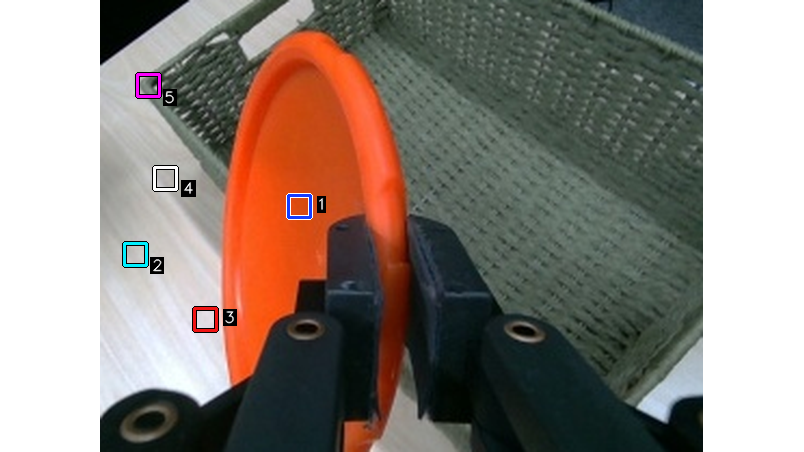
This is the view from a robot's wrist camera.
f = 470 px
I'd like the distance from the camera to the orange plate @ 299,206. 20.8 cm.
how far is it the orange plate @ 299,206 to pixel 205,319 23.2 cm.
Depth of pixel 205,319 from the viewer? 38.5 cm.
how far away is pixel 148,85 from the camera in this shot 34.2 cm.
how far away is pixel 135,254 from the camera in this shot 41.8 cm.
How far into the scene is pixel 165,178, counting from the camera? 45.1 cm.
